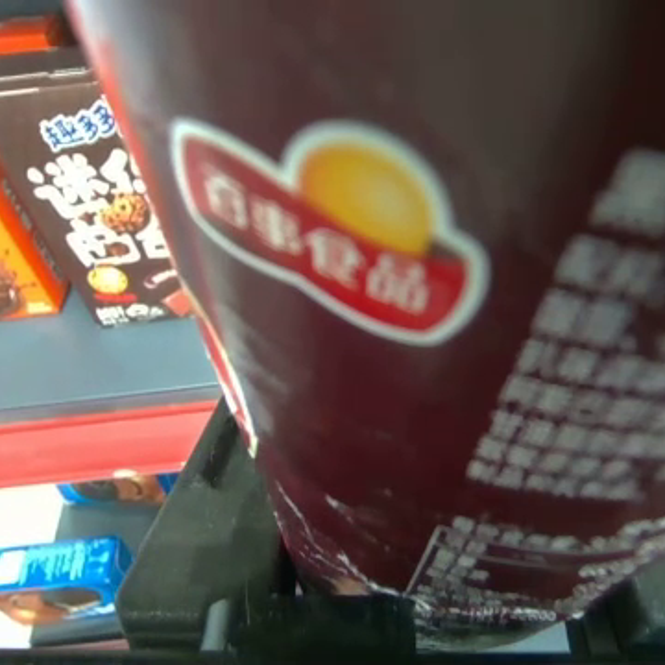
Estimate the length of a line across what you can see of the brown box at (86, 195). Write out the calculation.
Real span ≈ 14.6 cm
Endpoints: (13, 55), (151, 318)
Span in the image = √((151 - 13)² + (318 - 55)²) = 297 px
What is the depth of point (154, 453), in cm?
34.4
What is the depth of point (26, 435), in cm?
33.2
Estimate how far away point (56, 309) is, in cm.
37.1
